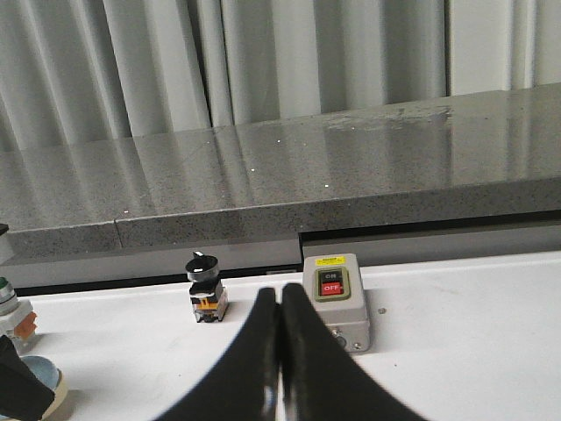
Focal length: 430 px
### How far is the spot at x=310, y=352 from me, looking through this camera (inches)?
3.1 in.

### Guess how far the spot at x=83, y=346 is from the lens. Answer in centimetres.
46.0 cm.

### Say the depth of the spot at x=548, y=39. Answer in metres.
0.963 m.

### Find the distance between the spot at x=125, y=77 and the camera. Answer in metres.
1.099 m.

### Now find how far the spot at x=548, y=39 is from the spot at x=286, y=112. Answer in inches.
24.3 in.

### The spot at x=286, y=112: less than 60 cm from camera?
Nope.

